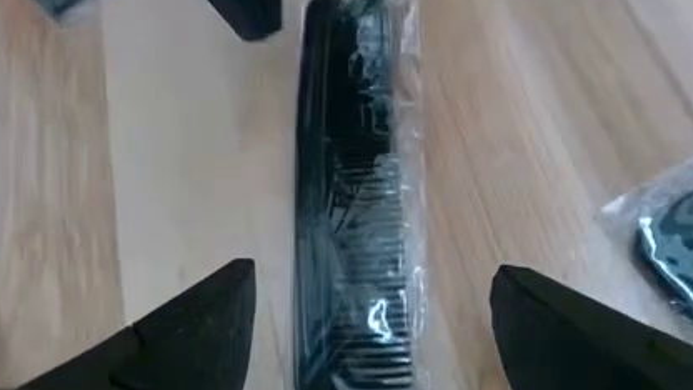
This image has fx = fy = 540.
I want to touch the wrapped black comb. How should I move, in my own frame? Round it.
Move 0 centimeters left, 0 centimeters up and 4 centimeters forward.
